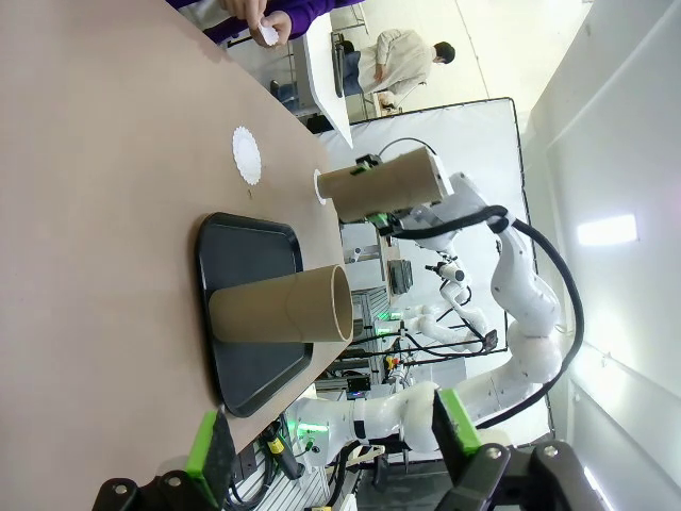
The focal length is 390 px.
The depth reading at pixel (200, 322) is 0.423 metres.
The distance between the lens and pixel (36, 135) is 0.219 metres.
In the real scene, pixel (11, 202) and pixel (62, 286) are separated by 0.075 metres, point to point.
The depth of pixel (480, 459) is 0.088 metres.
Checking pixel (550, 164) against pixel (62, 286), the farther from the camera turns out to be pixel (550, 164).
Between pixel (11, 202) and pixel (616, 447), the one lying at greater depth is pixel (616, 447).
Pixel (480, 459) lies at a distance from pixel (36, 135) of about 0.329 metres.
